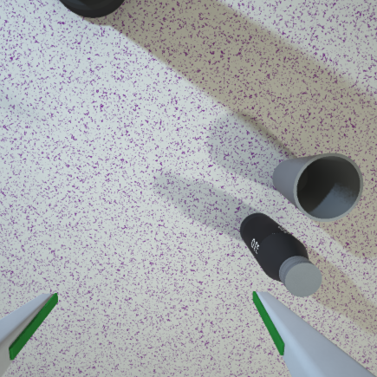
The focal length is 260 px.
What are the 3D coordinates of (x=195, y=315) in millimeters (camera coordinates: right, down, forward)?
(9, 175, 349)

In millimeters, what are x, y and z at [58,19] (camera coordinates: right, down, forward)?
(-145, -187, 283)

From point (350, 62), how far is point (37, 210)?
0.416 meters

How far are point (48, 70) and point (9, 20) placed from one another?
6.4 centimetres

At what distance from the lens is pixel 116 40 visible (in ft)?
0.948

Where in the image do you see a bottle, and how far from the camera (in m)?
(280, 255), 0.227 m

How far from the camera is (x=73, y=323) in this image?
1.130 feet

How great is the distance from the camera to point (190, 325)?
35.1 cm

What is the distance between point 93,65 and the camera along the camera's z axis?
292 mm

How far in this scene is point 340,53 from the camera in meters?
0.300

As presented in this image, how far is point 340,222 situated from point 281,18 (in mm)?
256

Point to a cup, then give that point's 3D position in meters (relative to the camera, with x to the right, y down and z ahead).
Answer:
(320,185), at (0.150, -0.003, 0.295)

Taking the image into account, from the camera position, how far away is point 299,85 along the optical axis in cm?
30.4

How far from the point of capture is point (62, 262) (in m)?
0.330

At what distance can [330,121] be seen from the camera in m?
0.313
